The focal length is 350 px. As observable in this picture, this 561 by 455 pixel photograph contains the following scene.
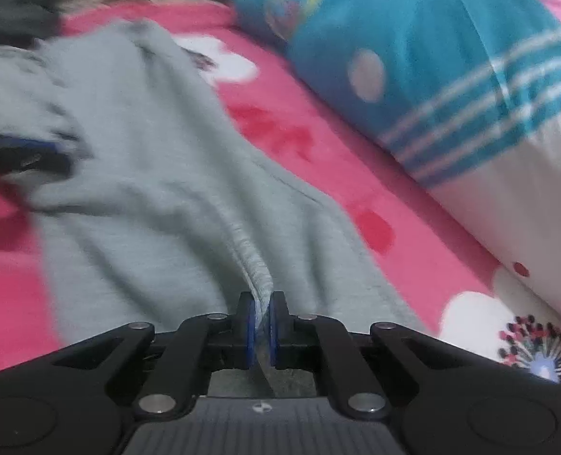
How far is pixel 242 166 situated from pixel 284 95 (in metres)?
0.231

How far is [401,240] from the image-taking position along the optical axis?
331 millimetres

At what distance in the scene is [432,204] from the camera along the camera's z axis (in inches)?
14.75

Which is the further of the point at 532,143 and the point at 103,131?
the point at 103,131

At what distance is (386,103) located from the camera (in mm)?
359

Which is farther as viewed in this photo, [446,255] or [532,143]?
[446,255]

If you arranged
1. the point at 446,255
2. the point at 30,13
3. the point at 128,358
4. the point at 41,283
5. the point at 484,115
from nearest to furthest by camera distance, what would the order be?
the point at 128,358, the point at 41,283, the point at 484,115, the point at 446,255, the point at 30,13

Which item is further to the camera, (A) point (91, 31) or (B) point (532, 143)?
(A) point (91, 31)

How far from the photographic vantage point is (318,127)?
1.429 feet

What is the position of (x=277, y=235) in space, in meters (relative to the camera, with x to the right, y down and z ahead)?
(-0.002, 0.006, 0.251)

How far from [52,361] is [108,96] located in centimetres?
36.8

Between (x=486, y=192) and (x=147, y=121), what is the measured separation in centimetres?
34.2

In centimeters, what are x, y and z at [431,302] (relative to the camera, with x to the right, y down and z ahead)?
(13.2, 6.6, 28.9)

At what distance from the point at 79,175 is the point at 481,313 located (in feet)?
1.201

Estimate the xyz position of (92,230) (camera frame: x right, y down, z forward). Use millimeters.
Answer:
(-128, 3, 222)

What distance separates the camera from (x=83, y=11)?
58.2 cm

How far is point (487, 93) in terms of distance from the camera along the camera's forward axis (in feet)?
0.862

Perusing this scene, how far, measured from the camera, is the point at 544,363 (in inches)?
10.19

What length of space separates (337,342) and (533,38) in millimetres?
316

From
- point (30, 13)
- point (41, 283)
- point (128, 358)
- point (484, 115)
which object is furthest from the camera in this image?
point (30, 13)

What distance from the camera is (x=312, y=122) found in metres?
0.443

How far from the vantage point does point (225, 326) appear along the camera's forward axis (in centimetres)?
10.3

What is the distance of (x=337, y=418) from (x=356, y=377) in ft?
0.041
